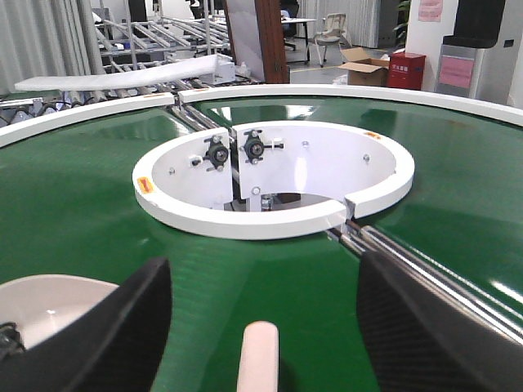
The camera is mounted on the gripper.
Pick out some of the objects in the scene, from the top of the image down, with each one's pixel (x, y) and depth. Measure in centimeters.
metal rail: [30, 101], 169.2 cm
metal rail: [194, 113], 144.2 cm
metal rail: [359, 240], 69.7 cm

